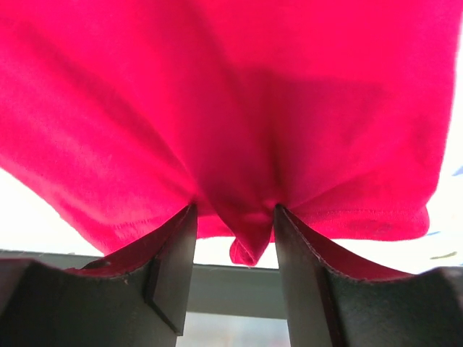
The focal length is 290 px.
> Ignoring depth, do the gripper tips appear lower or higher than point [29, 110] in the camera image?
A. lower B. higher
A
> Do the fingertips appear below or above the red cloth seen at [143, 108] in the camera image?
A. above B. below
B
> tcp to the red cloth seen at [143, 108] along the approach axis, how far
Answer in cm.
0.9 cm
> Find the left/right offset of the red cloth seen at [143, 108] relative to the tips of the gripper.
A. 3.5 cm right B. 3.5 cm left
B
